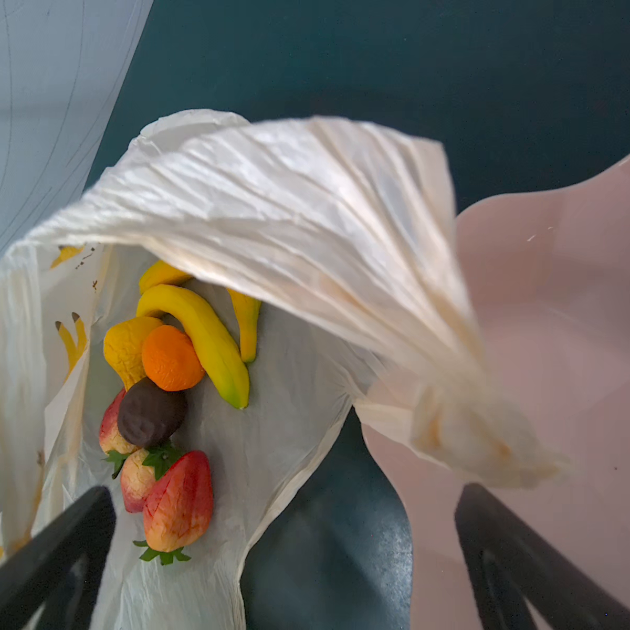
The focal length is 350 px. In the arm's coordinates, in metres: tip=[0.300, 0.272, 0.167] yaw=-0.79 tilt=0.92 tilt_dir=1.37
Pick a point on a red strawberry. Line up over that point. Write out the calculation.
Red strawberry: pixel (178, 504)
Going straight down, the gripper lands at: (387, 470)
Error right in the image ≈ -0.169 m
Error up in the image ≈ -0.040 m
Image right, in the arm's axes = (cos(yaw), sin(yaw)) = (cos(-0.79), sin(-0.79)) = (0.704, -0.710)
Image up, in the arm's axes = (-sin(yaw), cos(yaw)) = (0.710, 0.704)
Move = error right × image right + error up × image up = -0.169 × (0.704, -0.710) + (-0.040) × (0.710, 0.704) = (-0.147, 0.092) m
Target = tip + move = (0.300, 0.272) + (-0.147, 0.092) = (0.153, 0.364) m
Distance to move = √((-0.147)² + 0.092²) = 0.173 m
Lined up already (within 0.02 m)? 0.173 ≥ 0.02, so no
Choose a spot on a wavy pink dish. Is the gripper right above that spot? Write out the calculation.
Wavy pink dish: pixel (619, 270)
Going straight down, the gripper lands at: (387, 470)
Error right in the image ≈ 0.101 m
Error up in the image ≈ 0.085 m
Image right, in the arm's axes = (cos(yaw), sin(yaw)) = (cos(-0.79), sin(-0.79)) = (0.704, -0.710)
Image up, in the arm's axes = (-sin(yaw), cos(yaw)) = (0.710, 0.704)
Move = error right × image right + error up × image up = 0.101 × (0.704, -0.710) + 0.085 × (0.710, 0.704) = (0.131, -0.012) m
Target = tip + move = (0.300, 0.272) + (0.131, -0.012) = (0.431, 0.260) m
Distance to move = √(0.131² + (-0.012)²) = 0.132 m
Lined up (within 0.02 m)? 0.132 ≥ 0.02, so no
